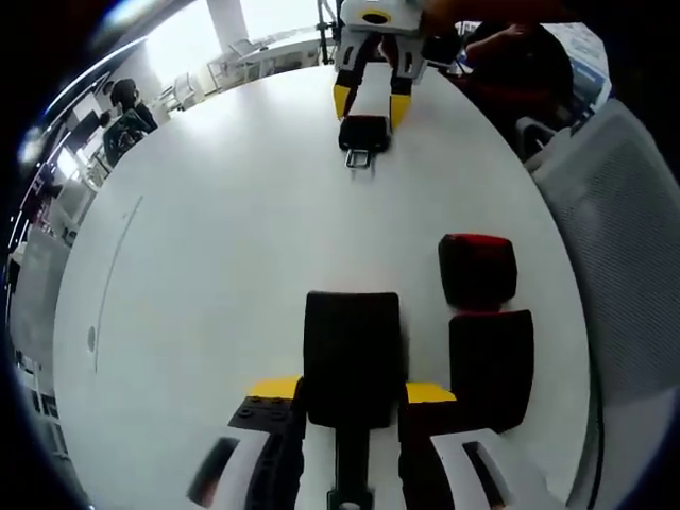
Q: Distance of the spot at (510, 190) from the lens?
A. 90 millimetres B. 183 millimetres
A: B.
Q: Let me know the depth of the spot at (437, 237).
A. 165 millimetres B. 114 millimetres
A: A.
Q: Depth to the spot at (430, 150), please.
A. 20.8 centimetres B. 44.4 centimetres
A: A.
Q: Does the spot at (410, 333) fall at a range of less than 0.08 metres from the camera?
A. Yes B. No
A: B.
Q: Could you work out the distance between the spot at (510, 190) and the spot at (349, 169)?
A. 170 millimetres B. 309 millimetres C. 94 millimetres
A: A.
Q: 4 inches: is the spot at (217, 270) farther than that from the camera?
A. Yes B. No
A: A.
